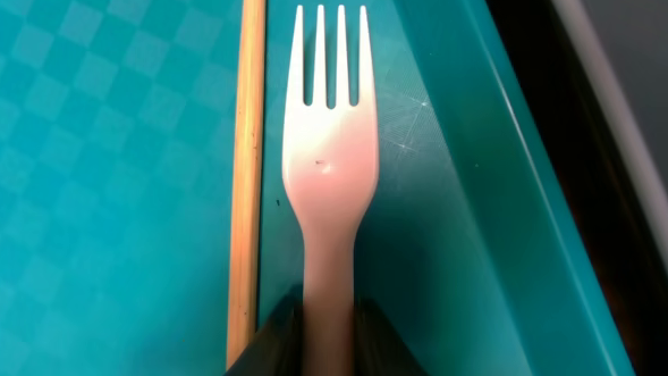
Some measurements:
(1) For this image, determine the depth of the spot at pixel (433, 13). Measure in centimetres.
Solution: 9.1
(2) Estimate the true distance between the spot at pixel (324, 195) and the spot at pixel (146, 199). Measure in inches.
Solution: 2.1
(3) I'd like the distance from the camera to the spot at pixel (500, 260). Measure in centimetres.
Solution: 9.3
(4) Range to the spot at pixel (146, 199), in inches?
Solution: 4.2
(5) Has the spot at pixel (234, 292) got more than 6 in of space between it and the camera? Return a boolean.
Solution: false
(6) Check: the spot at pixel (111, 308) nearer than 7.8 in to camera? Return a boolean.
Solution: true
